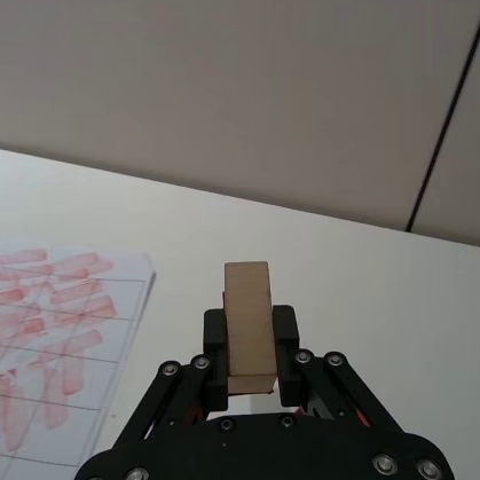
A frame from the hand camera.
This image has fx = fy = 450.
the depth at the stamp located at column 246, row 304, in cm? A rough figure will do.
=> about 17cm
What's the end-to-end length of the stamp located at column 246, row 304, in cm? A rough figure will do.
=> about 5cm
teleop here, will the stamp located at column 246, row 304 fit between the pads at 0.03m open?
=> yes
